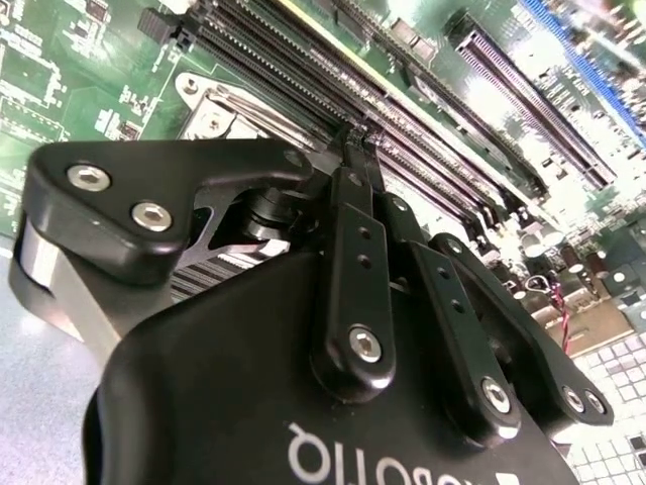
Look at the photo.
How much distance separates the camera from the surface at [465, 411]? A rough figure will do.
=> It's roughly 0.07 m from the lens.
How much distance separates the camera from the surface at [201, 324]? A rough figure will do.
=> Estimated at 0.07 m.
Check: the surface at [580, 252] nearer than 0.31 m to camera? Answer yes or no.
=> Yes
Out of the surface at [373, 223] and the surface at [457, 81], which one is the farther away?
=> The surface at [457, 81] is further.
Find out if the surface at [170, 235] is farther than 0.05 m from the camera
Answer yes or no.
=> Yes
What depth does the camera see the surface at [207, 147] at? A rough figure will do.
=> Its depth is about 0.10 m.
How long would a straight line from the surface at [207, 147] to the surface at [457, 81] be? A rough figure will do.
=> Roughly 0.09 m.
